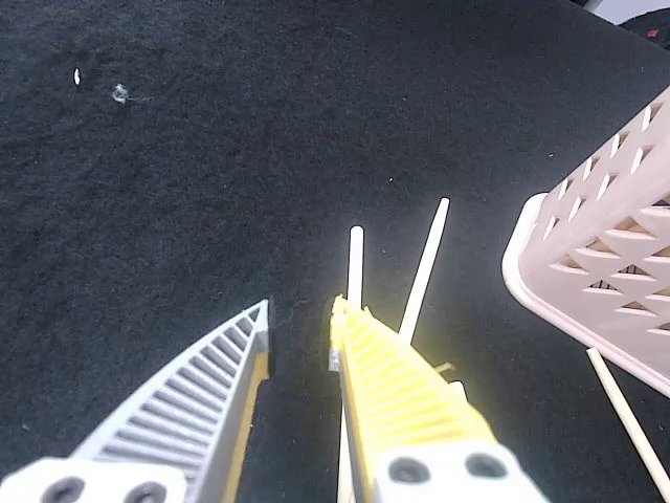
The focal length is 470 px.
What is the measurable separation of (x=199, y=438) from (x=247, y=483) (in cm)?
8.4

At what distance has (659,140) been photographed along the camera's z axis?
0.163 metres

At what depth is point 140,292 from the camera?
177 millimetres

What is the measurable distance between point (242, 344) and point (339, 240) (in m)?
0.100

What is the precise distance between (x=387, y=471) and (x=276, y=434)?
101mm

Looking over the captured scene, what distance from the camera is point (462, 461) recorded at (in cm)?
7.5

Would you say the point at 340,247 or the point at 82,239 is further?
the point at 340,247

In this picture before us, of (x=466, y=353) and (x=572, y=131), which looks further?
(x=572, y=131)

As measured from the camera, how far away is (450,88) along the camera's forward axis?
277 millimetres

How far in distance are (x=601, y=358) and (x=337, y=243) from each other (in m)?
0.128

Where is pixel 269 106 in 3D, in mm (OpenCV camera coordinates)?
(-26, -68, 236)

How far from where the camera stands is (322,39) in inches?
10.58

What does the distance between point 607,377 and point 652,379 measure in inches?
0.83

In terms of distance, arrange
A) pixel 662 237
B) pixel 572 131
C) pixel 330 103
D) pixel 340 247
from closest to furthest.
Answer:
pixel 662 237 < pixel 340 247 < pixel 330 103 < pixel 572 131

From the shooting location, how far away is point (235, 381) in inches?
4.01

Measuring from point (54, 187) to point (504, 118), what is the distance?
234 mm

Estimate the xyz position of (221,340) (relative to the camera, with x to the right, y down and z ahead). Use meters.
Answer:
(-0.025, 0.023, 0.117)

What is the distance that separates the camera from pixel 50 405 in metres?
0.153

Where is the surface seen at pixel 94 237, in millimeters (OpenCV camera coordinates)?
(-87, -3, 182)

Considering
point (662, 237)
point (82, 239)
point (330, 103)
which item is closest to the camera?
point (662, 237)

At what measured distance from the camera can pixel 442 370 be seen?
19.4 centimetres

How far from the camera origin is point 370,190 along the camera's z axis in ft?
0.750
